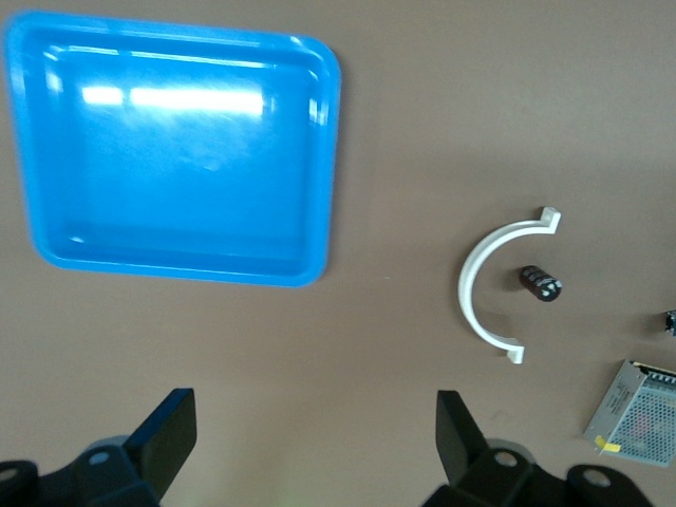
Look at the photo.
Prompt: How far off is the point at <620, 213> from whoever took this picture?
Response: 482 mm

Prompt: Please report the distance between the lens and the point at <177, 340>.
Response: 528 mm

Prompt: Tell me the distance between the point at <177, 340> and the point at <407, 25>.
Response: 458 mm

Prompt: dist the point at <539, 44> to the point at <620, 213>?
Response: 219 mm

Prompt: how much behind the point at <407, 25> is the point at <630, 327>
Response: 107 mm

